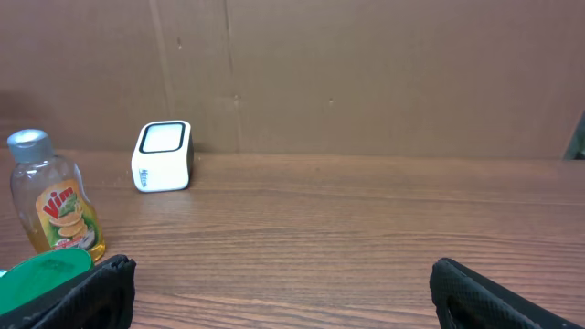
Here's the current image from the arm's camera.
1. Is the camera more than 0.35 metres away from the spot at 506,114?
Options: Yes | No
Yes
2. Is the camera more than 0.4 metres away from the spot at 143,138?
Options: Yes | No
Yes
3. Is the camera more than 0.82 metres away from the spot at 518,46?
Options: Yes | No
No
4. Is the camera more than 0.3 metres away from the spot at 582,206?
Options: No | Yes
Yes
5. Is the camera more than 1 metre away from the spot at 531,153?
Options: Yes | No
No
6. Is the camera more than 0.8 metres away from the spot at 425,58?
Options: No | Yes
No
